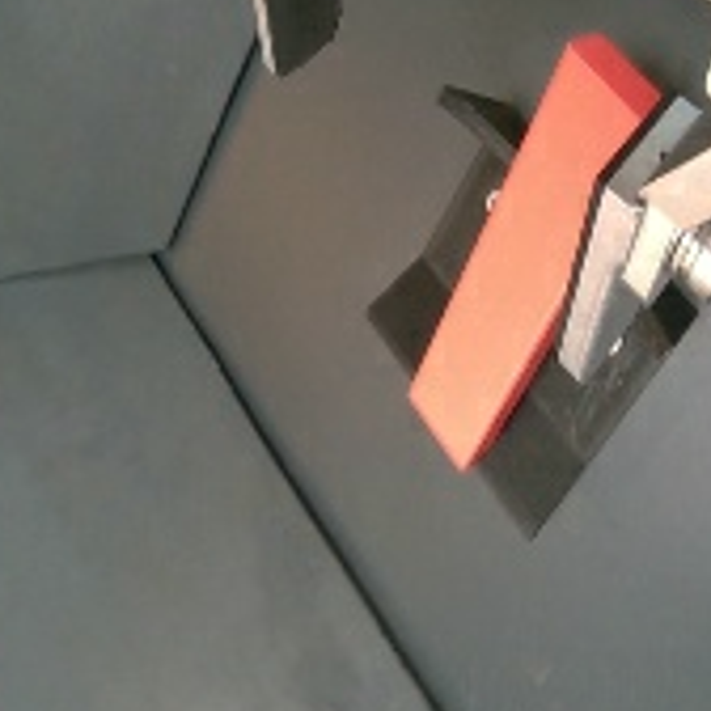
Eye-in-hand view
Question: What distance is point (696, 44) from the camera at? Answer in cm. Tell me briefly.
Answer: Point (696, 44) sits about 27.7 cm away.

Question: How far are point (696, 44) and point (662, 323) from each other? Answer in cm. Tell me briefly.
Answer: I'd say 10.8 cm.

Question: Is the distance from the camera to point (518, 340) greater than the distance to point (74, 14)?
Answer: no

